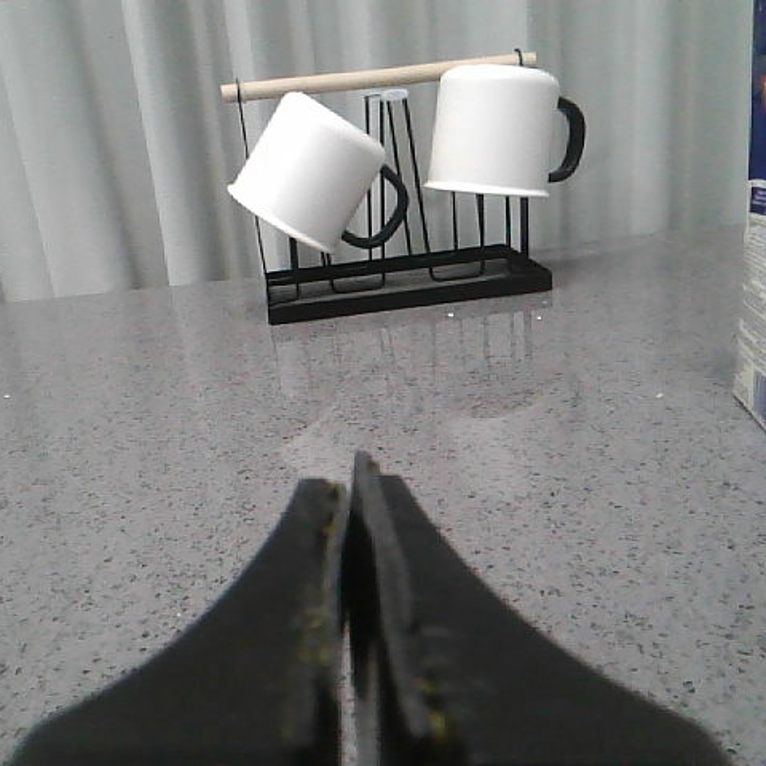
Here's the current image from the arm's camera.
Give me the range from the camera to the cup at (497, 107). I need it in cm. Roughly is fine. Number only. 55
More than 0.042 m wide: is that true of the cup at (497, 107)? Yes
